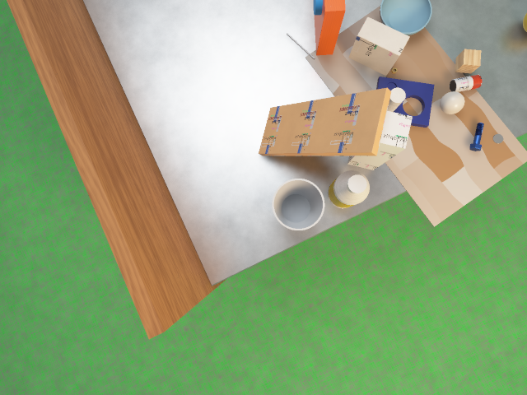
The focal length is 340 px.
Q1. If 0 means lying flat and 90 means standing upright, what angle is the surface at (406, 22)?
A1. 1°

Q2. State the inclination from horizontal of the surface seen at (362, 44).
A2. 90°

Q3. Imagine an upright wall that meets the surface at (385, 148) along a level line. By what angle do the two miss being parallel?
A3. 1°

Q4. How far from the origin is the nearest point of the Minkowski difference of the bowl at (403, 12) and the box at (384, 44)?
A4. 3 cm

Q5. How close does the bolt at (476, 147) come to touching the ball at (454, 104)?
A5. 4 cm

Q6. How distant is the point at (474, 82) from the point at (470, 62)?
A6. 4 cm

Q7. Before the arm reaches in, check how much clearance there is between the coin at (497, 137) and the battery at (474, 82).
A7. 10 cm

